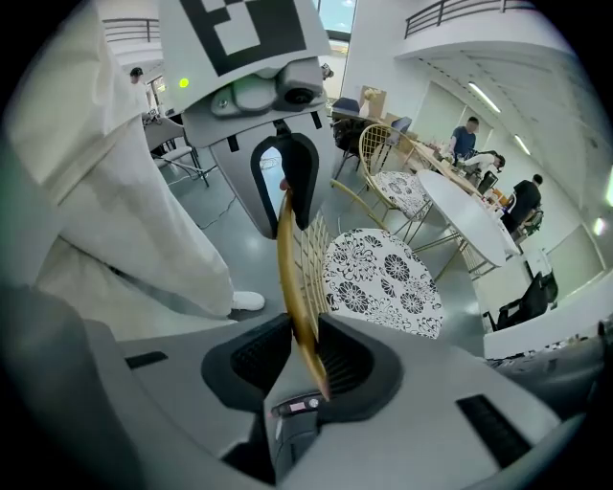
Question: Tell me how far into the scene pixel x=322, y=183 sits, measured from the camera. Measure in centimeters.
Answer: 13.4 cm, roughly.

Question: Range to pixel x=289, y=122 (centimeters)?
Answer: 9.0 cm from the camera.

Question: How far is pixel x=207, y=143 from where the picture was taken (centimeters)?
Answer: 7.5 cm or so.

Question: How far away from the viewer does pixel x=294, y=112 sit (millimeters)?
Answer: Roughly 86 mm.

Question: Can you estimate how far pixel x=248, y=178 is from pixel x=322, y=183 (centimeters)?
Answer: Estimated: 6.9 cm.

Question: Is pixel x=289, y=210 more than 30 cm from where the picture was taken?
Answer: nope

